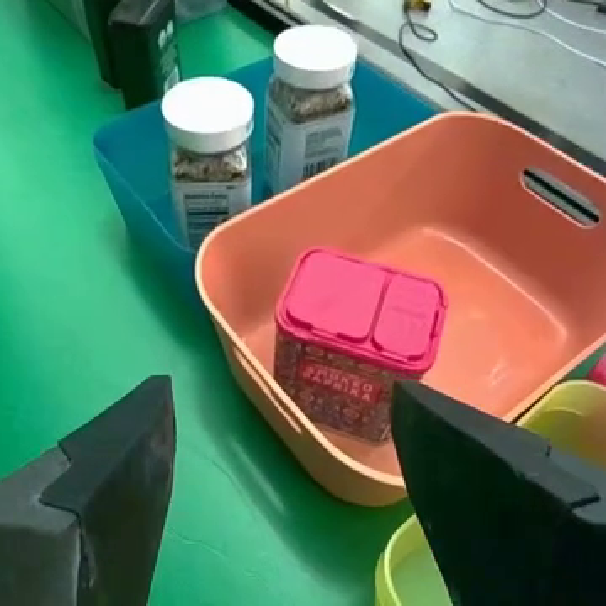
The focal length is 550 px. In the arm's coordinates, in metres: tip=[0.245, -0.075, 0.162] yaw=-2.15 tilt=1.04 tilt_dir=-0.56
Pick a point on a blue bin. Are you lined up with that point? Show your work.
Blue bin: pixel (132, 160)
Spot straight below the gripper: (274, 589)
Error right in the image ≈ -0.082 m
Error up in the image ≈ 0.237 m
Image right, in the arm's axes = (cos(yaw), sin(yaw)) = (cos(-2.15), sin(-2.15)) = (-0.547, -0.837)
Image up, in the arm's axes = (-sin(yaw), cos(yaw)) = (0.837, -0.547)
Move = error right × image right + error up × image up = -0.082 × (-0.547, -0.837) + 0.237 × (0.837, -0.547) = (0.243, -0.061) m
New position = tip + move = (0.245, -0.075) + (0.243, -0.061) = (0.488, -0.136) m
Length of the move = √(0.243² + (-0.061)²) = 0.251 m
Lined up (within 0.02 m)? 0.251 ≥ 0.02, so no
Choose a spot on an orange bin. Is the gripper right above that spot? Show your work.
Orange bin: pixel (566, 253)
Spot straight below the gripper: (274, 589)
Error right in the image ≈ 0.166 m
Error up in the image ≈ 0.157 m
Image right, in the arm's axes = (cos(yaw), sin(yaw)) = (cos(-2.15), sin(-2.15)) = (-0.547, -0.837)
Image up, in the arm's axes = (-sin(yaw), cos(yaw)) = (0.837, -0.547)
Move = error right × image right + error up × image up = 0.166 × (-0.547, -0.837) + 0.157 × (0.837, -0.547) = (0.041, -0.225) m
New position = tip + move = (0.245, -0.075) + (0.041, -0.225) = (0.286, -0.300) m
Length of the move = √(0.041² + (-0.225)²) = 0.229 m
Lined up (within 0.02 m)? 0.229 ≥ 0.02, so no
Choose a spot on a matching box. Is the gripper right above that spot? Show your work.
Matching box: pixel (361, 344)
Spot straight below the gripper: (274, 589)
Error right in the image ≈ 0.036 m
Error up in the image ≈ 0.070 m
Image right, in the arm's axes = (cos(yaw), sin(yaw)) = (cos(-2.15), sin(-2.15)) = (-0.547, -0.837)
Image up, in the arm's axes = (-sin(yaw), cos(yaw)) = (0.837, -0.547)
Move = error right × image right + error up × image up = 0.036 × (-0.547, -0.837) + 0.070 × (0.837, -0.547) = (0.039, -0.068) m
New position = tip + move = (0.245, -0.075) + (0.039, -0.068) = (0.284, -0.143) m
Length of the move = √(0.039² + (-0.068)²) = 0.078 m
Lined up (within 0.02 m)? 0.078 ≥ 0.02, so no
